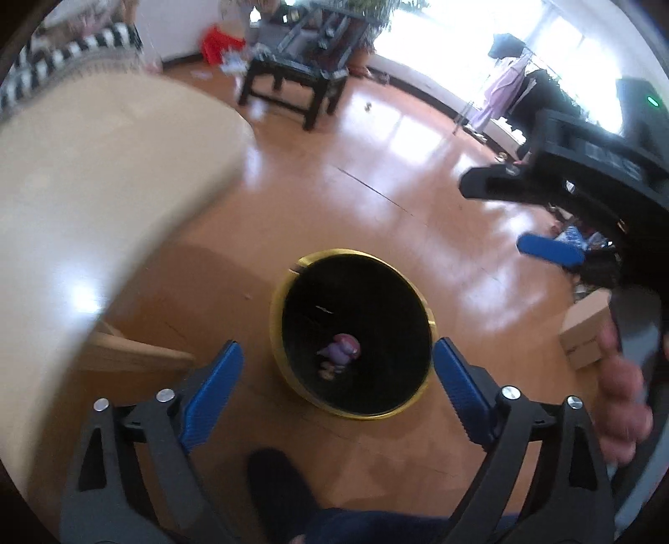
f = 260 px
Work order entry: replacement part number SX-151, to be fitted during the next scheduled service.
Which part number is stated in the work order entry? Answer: SX-151
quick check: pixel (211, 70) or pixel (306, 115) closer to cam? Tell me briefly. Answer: Should be pixel (306, 115).
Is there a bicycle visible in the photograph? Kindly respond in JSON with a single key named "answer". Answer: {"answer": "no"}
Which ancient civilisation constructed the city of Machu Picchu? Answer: Machu Picchu was constructed by the Inca civilisation.
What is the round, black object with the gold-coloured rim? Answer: It is an open container resembling a waste bin.
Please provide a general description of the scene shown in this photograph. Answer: The photograph shows an indoor room with a glossy reddish-brown floor, viewed through a wide-angle lens with gripper jaws at the lower edge. A pale table with a rounded edge occupies the left side, while a dark chair and a rack of hanging clothes stand near bright windows in the background. A round, dark container with a gold-coloured rim sits near the centre, and a person's hand is visible at the right.
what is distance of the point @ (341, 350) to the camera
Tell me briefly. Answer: The camera is 51.5 cm from the point @ (341, 350).
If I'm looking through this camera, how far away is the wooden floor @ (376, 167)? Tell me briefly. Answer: Maybe 107.9 cm.
